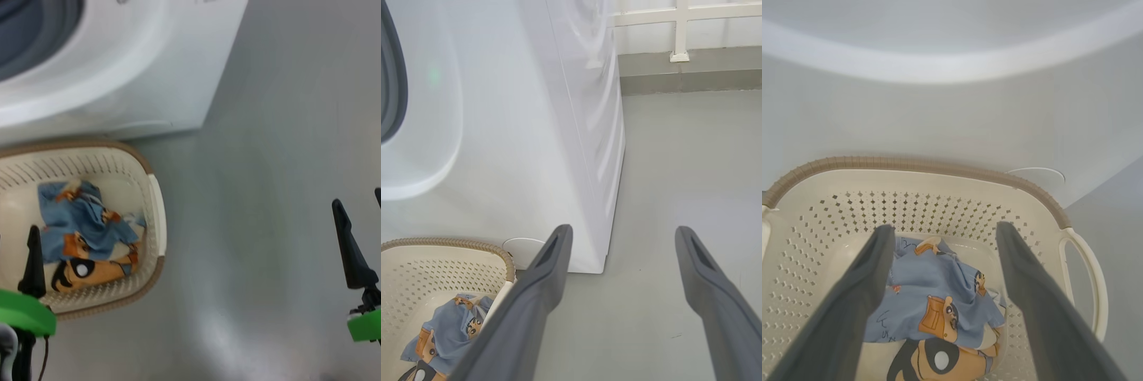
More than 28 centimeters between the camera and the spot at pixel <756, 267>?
yes
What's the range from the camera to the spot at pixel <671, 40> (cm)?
92 centimeters
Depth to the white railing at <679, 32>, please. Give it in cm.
82 centimeters
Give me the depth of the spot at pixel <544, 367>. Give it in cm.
40 centimeters
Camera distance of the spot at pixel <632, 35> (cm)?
95 centimeters
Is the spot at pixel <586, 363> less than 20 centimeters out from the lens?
no
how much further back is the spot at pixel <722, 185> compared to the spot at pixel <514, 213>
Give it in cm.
18 centimeters
